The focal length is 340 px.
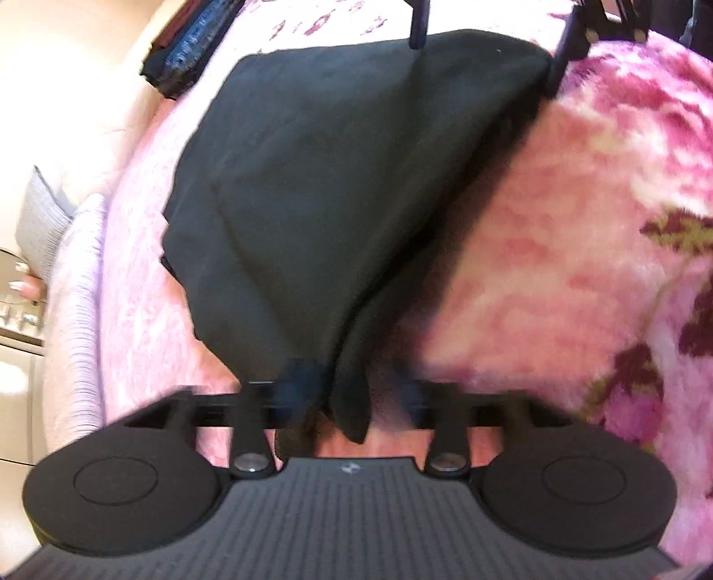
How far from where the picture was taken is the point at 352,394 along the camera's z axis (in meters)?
0.140

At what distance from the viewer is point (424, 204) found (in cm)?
13.9

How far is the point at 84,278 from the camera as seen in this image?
2.440 ft

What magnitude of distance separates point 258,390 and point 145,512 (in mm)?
58

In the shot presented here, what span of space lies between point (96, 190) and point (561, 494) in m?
1.409

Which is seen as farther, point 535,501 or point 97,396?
point 97,396

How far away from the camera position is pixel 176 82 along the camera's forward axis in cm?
69.2

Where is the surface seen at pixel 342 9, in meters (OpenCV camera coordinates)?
(-0.017, -0.351, 0.307)

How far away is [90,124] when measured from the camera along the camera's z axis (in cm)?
78.0

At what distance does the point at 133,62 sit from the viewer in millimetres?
757

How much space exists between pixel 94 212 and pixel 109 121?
13.69 inches

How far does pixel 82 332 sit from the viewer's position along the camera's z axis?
2.045 ft

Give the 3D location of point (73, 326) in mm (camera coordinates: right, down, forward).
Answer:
(-715, 95, 613)

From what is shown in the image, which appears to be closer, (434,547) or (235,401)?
(434,547)

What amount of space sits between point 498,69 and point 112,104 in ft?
4.151

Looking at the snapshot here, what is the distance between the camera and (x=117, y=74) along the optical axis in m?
0.746

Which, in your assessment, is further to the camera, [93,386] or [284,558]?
[93,386]
